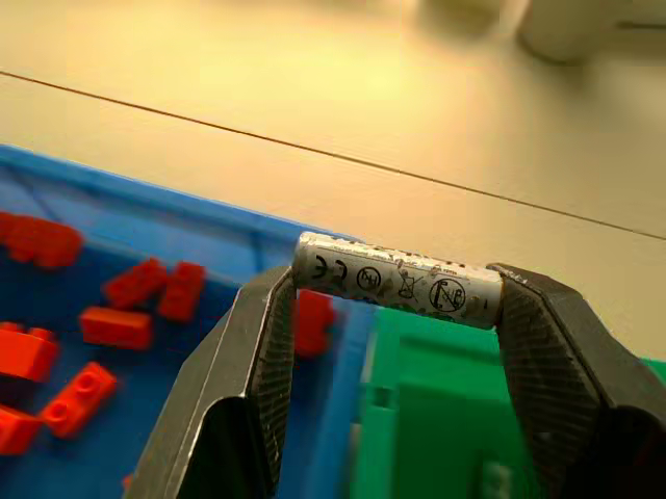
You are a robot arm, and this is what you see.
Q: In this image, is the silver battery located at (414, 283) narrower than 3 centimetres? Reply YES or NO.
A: YES
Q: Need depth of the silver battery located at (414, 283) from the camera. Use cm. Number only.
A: 9.2
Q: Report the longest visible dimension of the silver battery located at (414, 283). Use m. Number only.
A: 0.047
